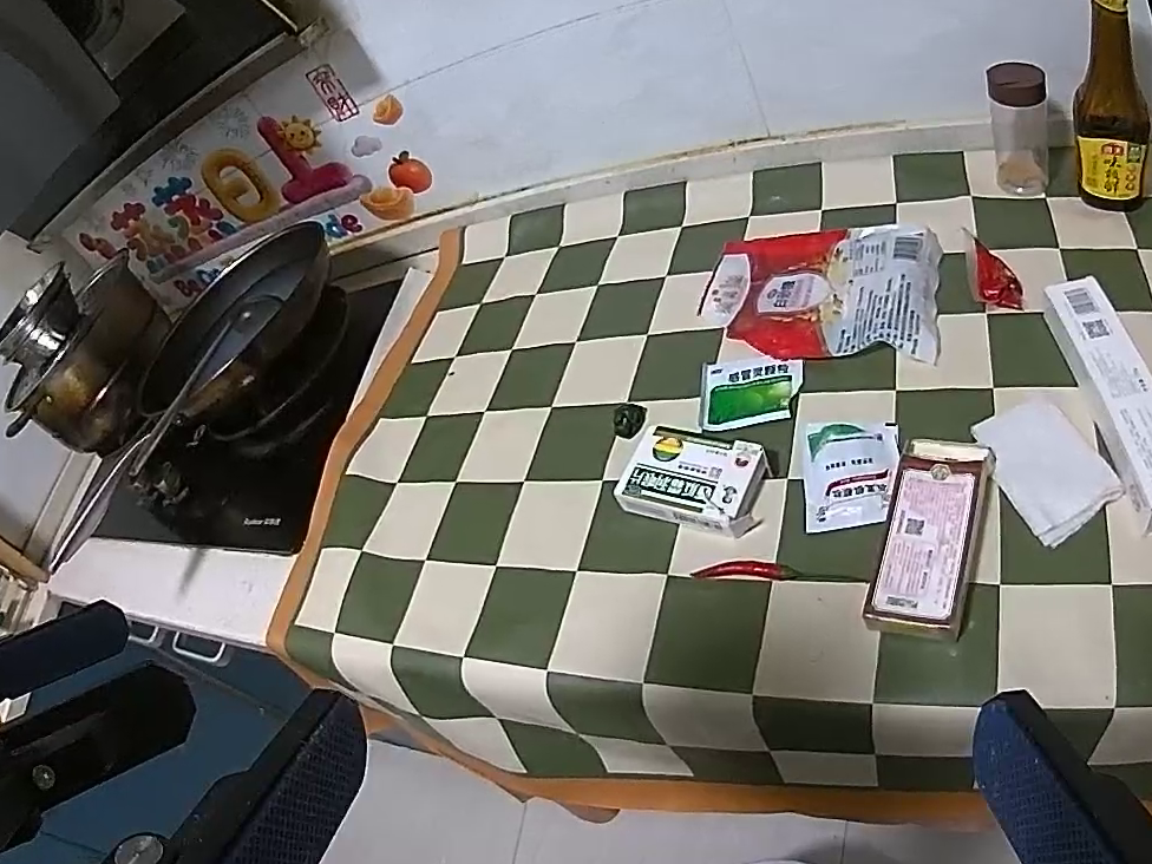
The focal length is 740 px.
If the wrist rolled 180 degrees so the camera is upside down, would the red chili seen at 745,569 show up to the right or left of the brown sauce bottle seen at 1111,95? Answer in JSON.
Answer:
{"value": "right"}
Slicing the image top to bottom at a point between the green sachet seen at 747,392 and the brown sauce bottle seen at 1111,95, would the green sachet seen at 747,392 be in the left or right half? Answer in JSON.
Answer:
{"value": "left"}
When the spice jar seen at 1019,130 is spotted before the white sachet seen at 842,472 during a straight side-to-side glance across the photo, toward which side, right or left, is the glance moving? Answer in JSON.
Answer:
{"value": "left"}
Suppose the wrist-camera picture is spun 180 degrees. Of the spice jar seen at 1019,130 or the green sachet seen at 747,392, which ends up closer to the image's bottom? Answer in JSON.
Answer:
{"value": "the spice jar"}
